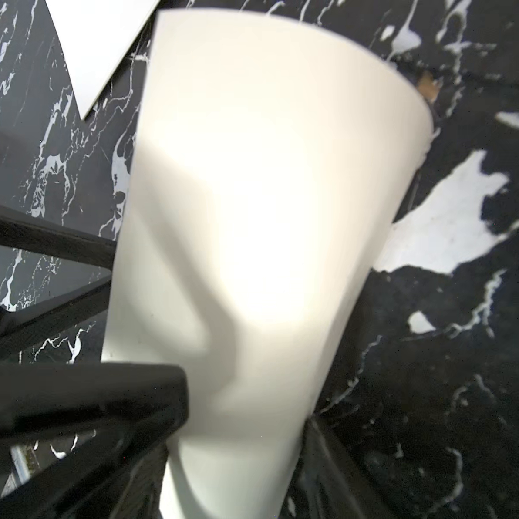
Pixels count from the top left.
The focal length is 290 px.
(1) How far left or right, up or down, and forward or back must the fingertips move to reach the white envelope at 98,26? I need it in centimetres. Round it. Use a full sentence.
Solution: In the tool frame, the white envelope at 98,26 is offset from the fingertips by 9 centimetres left, 13 centimetres up and 17 centimetres forward.
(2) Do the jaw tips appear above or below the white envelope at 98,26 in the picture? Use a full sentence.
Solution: The jaw tips appear below the white envelope at 98,26 in the picture.
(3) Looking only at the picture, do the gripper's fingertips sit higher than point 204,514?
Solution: Yes.
